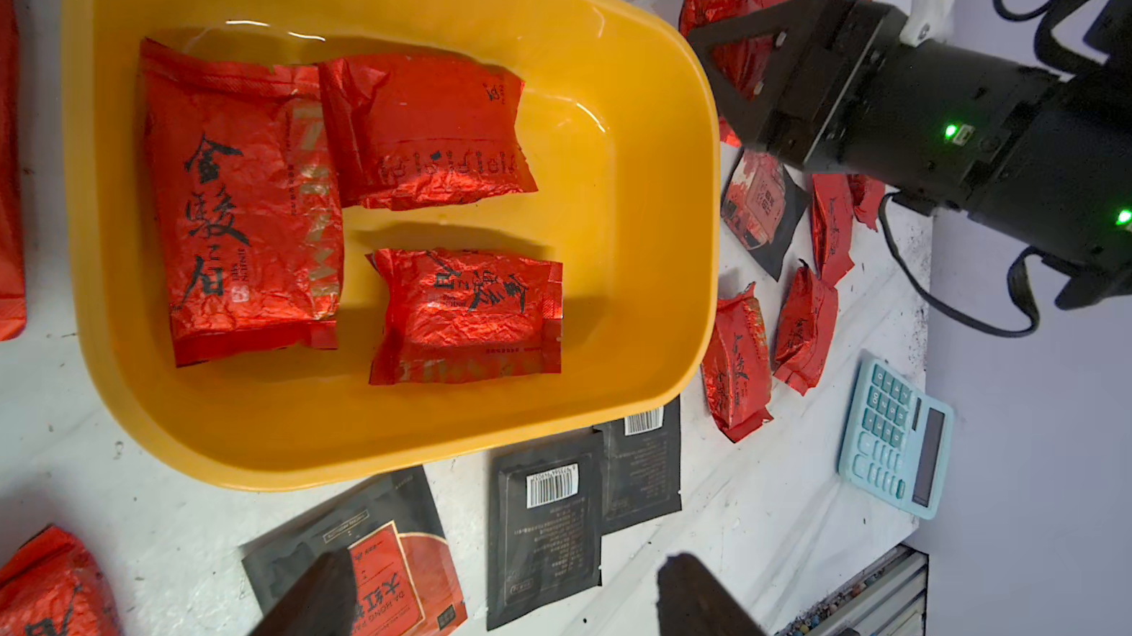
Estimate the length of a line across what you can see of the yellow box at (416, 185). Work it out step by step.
True size: about 24.3 cm
Edges: (67, 185), (717, 185)
Size in pixels = 717 - 67 = 650 px
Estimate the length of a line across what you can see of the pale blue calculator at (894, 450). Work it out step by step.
True size: about 11.6 cm
Edges: (883, 500), (910, 386)
Size in pixels = sqrt((910 - 883)^2 + (500 - 386)^2) = 117 px
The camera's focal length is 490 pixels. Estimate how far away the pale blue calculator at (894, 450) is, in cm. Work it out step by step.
Depth = focal length * true size / size in pixels = 490 * 11.6 / 117 = 48.6 cm
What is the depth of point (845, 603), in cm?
50.4
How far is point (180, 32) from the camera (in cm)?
16.6
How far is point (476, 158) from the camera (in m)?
0.212
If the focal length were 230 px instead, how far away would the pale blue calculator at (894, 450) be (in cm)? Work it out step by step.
Depth = focal length * true size / size in pixels = 230 * 11.6 / 117 = 22.8 cm
